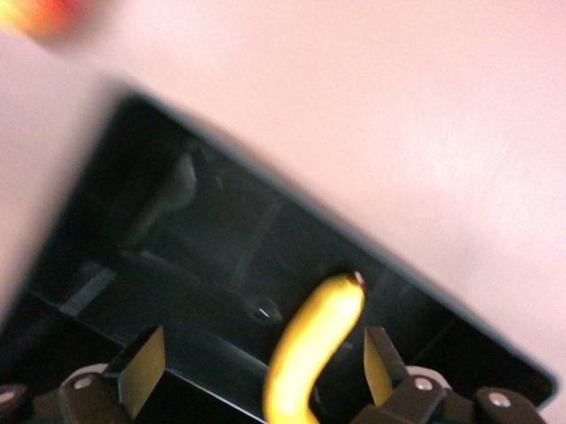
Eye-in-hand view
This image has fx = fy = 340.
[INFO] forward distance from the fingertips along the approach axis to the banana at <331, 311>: 3.8 in.
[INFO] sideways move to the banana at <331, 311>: Right by 1.8 in.
